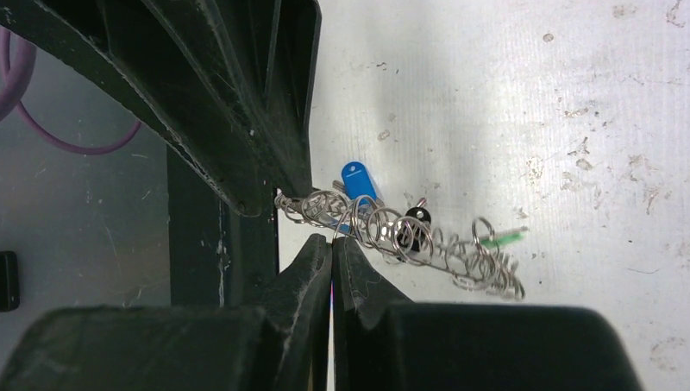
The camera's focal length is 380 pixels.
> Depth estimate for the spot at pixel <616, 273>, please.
roughly 26.9 centimetres
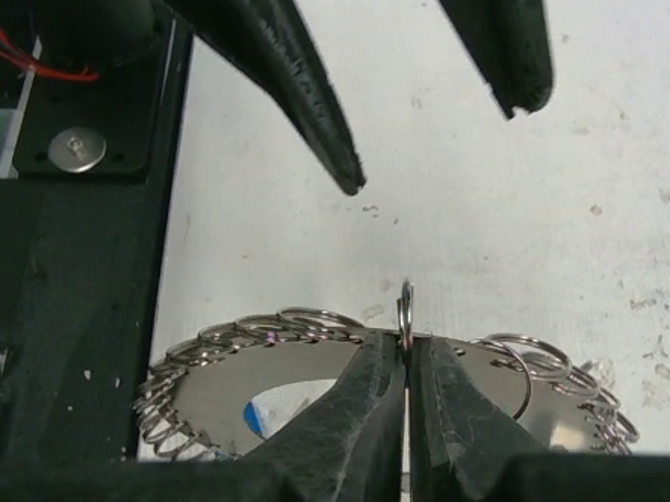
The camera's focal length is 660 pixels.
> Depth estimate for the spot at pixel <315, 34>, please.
roughly 43.6 centimetres
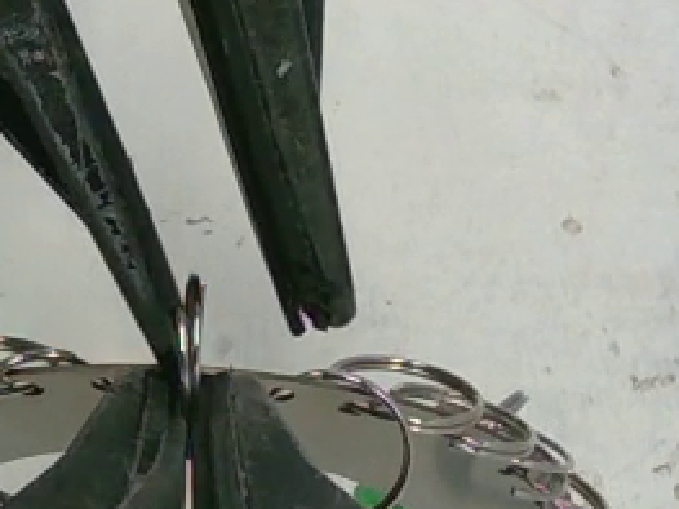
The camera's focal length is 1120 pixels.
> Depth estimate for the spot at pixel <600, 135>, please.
roughly 43.1 centimetres
